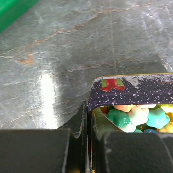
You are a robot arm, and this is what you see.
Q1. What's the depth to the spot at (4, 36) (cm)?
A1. 15.9 centimetres

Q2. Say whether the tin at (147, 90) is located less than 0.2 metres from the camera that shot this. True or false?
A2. true

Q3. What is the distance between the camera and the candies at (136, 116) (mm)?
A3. 146 millimetres

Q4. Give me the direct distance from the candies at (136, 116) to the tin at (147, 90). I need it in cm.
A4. 5.1 centimetres

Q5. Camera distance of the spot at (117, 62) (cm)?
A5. 18.1 centimetres

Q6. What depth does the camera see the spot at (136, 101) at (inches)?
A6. 3.7 inches

